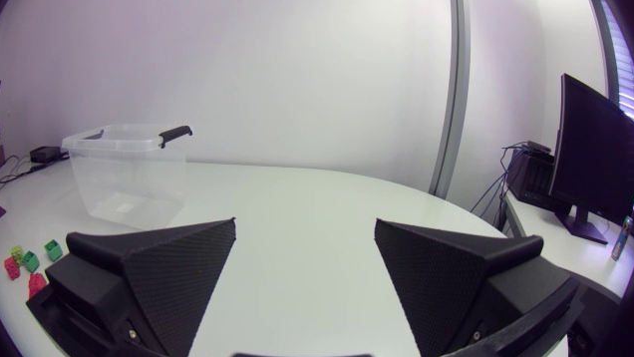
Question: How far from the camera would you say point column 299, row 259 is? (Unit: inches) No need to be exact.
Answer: Roughly 14 inches.

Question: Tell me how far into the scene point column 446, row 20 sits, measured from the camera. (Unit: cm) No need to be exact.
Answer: Around 69 centimetres.

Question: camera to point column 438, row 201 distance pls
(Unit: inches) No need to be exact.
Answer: Depth: 25 inches.

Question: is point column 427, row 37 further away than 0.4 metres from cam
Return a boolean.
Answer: true

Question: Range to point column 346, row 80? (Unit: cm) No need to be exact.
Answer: It's 74 centimetres away.

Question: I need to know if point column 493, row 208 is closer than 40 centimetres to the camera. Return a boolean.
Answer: false

